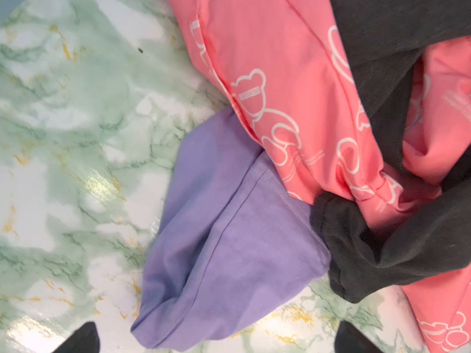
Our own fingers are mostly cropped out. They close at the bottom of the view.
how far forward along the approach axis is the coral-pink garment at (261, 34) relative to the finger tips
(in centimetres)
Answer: 12 centimetres.
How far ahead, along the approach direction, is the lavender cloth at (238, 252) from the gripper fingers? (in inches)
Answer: 4 inches.
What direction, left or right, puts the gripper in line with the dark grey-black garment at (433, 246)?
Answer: Right.
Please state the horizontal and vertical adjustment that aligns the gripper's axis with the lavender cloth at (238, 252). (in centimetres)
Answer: Right 2 centimetres and down 4 centimetres.
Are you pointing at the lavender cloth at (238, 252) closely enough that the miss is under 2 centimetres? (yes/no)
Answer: No.
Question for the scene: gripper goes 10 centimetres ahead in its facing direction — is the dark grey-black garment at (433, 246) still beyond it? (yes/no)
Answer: No.
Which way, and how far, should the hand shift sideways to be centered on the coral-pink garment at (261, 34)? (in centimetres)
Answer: Right 3 centimetres.
